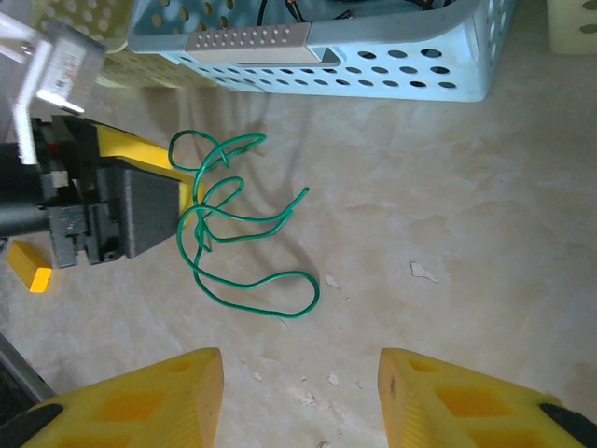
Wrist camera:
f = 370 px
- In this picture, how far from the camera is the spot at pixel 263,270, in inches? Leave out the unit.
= 9.8
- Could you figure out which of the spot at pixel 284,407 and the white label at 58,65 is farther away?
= spot at pixel 284,407
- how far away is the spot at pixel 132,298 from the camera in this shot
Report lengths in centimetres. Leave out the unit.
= 32.2
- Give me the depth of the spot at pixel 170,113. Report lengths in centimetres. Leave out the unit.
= 33.6
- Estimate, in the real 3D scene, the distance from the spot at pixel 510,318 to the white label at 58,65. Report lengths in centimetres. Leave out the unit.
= 25.6
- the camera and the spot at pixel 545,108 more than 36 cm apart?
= No
